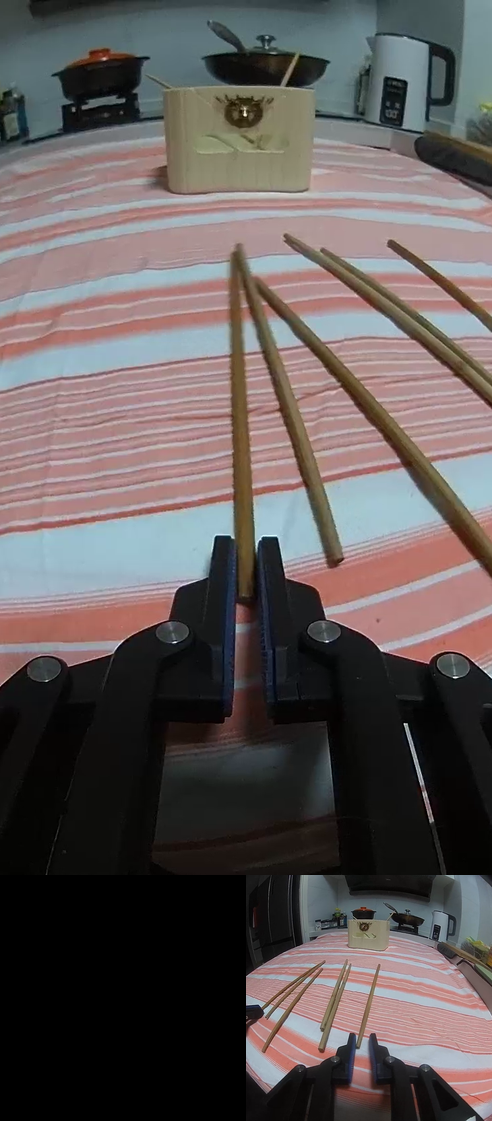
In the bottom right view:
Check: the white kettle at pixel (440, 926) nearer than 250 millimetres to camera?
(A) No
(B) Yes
(A) No
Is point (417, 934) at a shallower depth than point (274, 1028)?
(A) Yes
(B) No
(B) No
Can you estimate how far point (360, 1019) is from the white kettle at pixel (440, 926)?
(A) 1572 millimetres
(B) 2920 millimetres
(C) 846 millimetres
(C) 846 millimetres
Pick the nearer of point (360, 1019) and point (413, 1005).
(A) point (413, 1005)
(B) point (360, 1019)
(B) point (360, 1019)
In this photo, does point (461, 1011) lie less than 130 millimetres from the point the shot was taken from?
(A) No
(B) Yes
(A) No
